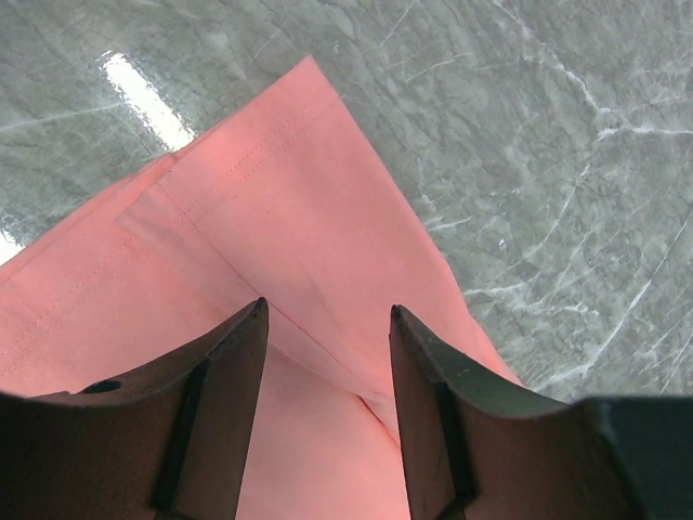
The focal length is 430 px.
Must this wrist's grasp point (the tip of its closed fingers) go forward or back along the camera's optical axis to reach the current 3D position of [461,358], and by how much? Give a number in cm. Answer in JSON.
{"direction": "back", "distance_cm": 5.2}

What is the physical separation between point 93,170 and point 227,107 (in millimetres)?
65

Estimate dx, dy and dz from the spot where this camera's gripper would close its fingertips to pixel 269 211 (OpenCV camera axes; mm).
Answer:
(-32, -43, 60)

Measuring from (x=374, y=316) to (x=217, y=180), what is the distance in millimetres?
115

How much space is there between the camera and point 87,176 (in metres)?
0.180

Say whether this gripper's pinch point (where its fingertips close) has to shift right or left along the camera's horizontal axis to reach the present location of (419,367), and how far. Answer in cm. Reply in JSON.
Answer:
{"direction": "right", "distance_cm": 2.2}

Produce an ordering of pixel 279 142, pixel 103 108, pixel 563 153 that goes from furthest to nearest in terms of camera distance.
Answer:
1. pixel 563 153
2. pixel 279 142
3. pixel 103 108

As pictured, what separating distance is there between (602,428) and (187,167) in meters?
0.189

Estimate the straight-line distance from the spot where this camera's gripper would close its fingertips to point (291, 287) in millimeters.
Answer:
78

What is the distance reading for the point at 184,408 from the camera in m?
0.075

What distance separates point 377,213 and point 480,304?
101 millimetres

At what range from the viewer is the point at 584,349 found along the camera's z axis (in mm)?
334

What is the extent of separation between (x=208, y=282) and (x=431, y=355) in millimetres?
140

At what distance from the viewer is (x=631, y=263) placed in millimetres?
340

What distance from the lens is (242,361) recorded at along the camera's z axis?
0.113 m

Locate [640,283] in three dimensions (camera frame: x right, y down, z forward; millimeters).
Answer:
(246, 17, 349)

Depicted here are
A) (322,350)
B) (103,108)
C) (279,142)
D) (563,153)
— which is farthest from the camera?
(563,153)

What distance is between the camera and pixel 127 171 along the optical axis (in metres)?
0.185

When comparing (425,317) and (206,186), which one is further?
(425,317)

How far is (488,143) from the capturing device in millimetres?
262

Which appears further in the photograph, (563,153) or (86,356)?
(563,153)

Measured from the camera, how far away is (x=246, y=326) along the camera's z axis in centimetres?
11.7

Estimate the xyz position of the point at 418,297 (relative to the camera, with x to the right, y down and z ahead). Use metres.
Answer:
(0.043, 0.020, 0.250)

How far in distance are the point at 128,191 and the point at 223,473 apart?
0.131 meters

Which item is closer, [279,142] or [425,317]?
[279,142]

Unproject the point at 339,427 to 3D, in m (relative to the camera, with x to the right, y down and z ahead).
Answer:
(-0.003, 0.098, 0.252)

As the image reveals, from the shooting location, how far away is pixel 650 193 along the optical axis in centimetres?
33.4
